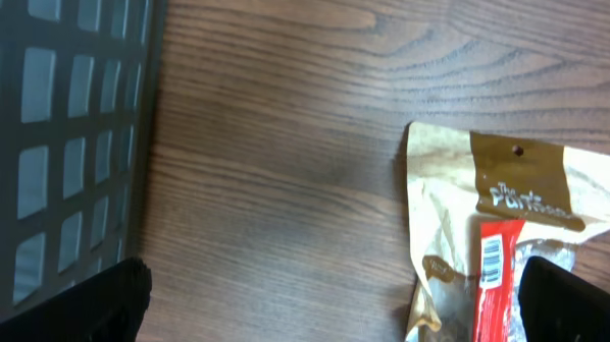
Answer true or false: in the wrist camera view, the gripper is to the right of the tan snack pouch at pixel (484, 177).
false
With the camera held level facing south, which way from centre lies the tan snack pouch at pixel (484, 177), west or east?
west
